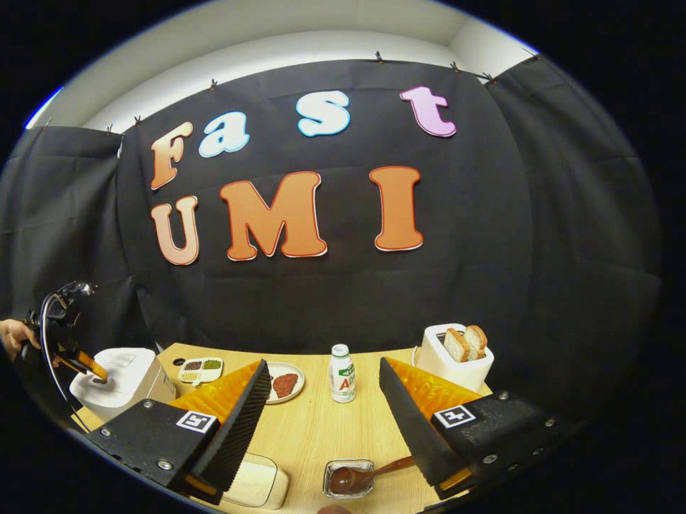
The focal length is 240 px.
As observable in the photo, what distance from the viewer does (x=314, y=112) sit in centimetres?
64.6

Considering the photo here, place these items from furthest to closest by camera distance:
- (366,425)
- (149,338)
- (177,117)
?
(149,338), (177,117), (366,425)

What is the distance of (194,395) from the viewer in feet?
0.255

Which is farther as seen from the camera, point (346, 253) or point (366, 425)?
point (346, 253)

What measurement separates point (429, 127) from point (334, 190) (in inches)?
17.37

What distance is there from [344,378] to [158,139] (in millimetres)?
1273

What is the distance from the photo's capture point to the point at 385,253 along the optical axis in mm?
717

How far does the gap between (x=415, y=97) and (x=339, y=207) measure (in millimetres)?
586

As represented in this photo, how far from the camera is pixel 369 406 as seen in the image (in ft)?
1.439

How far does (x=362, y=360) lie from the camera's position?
655mm

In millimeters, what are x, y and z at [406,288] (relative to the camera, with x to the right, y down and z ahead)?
(210, 117, 731)

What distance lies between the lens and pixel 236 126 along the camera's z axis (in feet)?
2.160

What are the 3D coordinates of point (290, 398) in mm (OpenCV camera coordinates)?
(-126, 420, 479)

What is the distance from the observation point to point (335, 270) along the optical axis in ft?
2.401

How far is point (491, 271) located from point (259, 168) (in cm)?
90.7

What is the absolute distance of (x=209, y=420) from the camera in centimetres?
5.7

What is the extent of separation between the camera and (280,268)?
740mm

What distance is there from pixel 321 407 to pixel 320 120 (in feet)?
3.185

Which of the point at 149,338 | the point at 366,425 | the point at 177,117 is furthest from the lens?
the point at 149,338

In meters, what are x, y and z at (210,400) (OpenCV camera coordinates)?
(-0.063, 0.082, 0.078)

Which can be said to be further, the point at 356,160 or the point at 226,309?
the point at 226,309

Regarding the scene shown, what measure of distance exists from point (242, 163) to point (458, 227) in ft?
2.534
